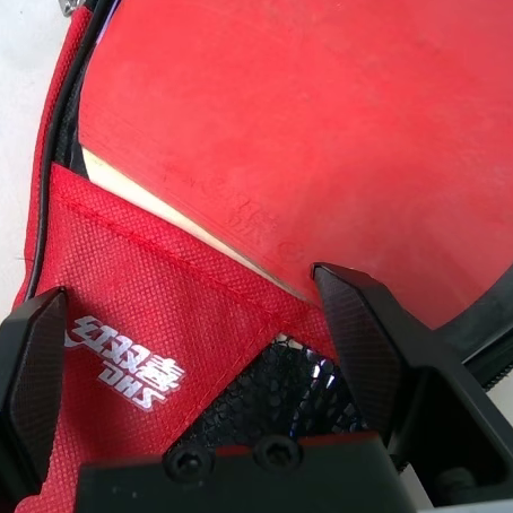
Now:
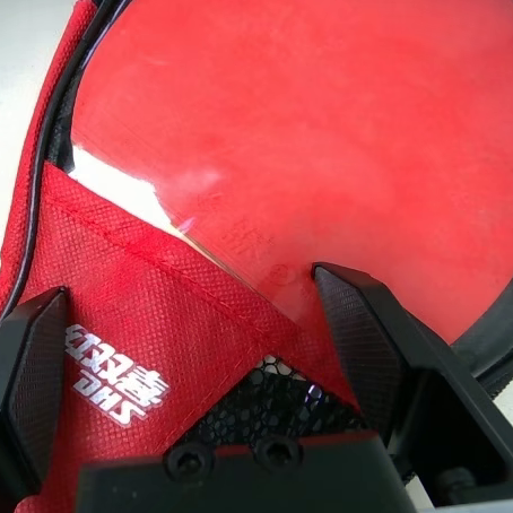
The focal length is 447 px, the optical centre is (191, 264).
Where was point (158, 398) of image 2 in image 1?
[176, 383]
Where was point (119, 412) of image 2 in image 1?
[141, 398]
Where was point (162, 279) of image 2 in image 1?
[171, 271]
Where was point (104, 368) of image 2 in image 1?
[124, 359]
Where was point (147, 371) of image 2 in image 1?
[163, 359]
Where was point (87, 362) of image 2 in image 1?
[108, 353]
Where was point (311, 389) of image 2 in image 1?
[323, 362]
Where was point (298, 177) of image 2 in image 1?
[301, 153]
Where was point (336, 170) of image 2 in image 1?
[340, 140]
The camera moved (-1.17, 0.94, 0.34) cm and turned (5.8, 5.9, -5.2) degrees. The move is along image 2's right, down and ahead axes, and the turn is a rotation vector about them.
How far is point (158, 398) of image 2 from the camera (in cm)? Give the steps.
Match in image 1: (176, 383)
Lens distortion: small
Without the rotation = (176, 383) rotated by (-5.8, -5.9, 5.2) degrees = (115, 430)
Parallax in x = 115 - 158 = -43 px
Pixels from centre = 115 - 191 = -76 px
Depth = (focal length · move right - pixels from centre · move ahead) / parallax = (447 · (-1.17) - (-76) · 0.34) / (-43) = (-522.99 - (-25.84)) / (-43) = -497.15 / (-43) = 11.6 cm
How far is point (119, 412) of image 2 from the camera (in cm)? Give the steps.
Match in image 1: (141, 398)
Lens distortion: small
Without the rotation = (141, 398) rotated by (-5.8, -5.9, 5.2) degrees = (76, 444)
Parallax in x = 76 - 119 = -43 px
Pixels from centre = 76 - 191 = -115 px
Depth = (focal length · move right - pixels from centre · move ahead) / parallax = (447 · (-1.17) - (-115) · 0.34) / (-43) = (-522.99 - (-39.1)) / (-43) = -483.89 / (-43) = 11.3 cm
